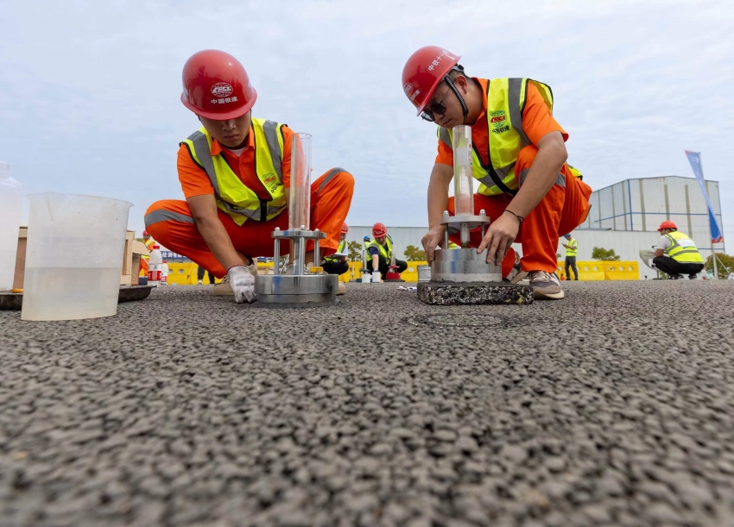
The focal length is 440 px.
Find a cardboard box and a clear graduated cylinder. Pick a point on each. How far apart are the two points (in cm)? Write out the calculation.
Cardboard box: at (21, 259), depth ≈ 129.9 cm
Clear graduated cylinder: at (463, 178), depth ≈ 126.6 cm
Gap in the image plane ≈ 131.8 cm
Depth gap = 129.9 − 126.6 = 3.3 cm
Straight-line distance = √(gap in the image plane² + depth gap²) = √(131.8² + 3.3²) = 131.8 cm
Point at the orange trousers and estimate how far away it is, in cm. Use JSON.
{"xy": [252, 232], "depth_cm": 150.8}
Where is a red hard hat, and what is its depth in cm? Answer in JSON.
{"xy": [217, 85], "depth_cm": 116.8}
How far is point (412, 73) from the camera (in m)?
1.234
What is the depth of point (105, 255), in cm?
88.3
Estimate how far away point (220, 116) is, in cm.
119.9
